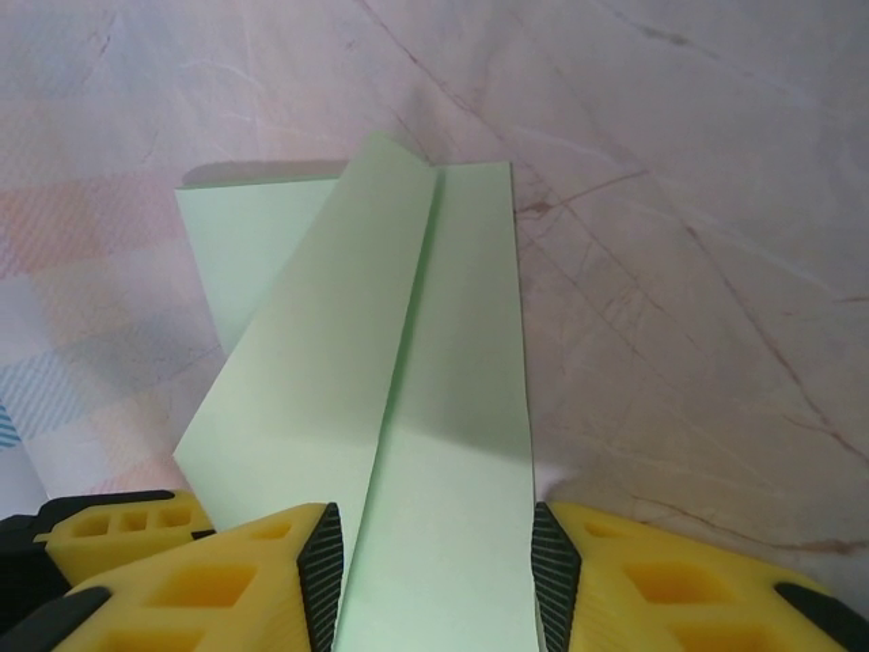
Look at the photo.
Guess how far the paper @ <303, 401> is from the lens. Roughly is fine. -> 0.12 m.
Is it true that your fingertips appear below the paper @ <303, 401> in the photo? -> Yes.
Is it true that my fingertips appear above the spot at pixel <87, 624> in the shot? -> Yes.
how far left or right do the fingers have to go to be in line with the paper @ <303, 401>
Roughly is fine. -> 0.03 m to the left.
